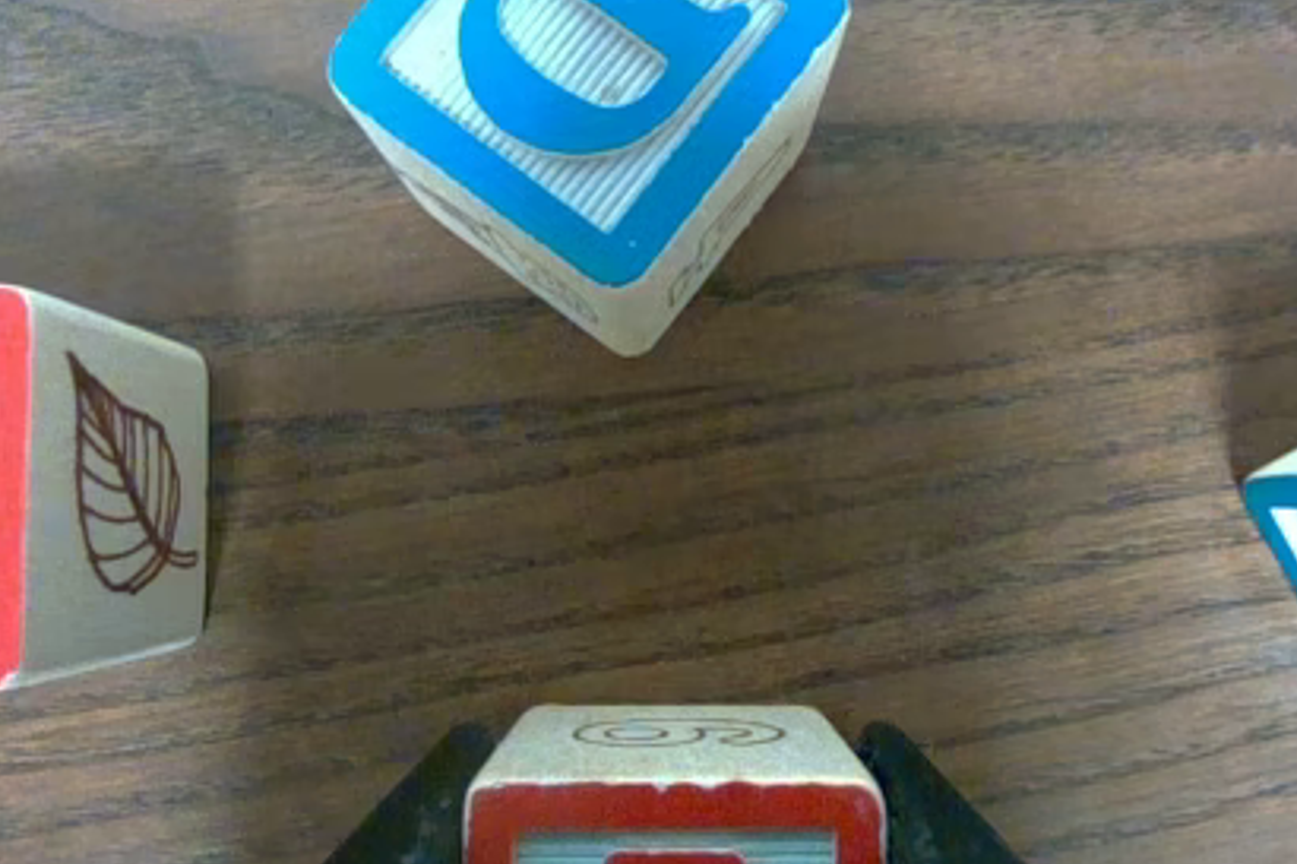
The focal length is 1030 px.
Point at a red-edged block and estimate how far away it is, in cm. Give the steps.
Pixel: (675, 821)
Edges: (466, 848), (884, 848)
Span in pixels = 884 - 466 = 418 px
True span ≈ 2.9 cm
Depth = focal length × true span / span in pixels = 1030 × 2.9 / 418 = 7.1 cm
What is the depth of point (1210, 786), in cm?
10.1
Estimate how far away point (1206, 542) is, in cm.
10.3
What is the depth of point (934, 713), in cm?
10.2
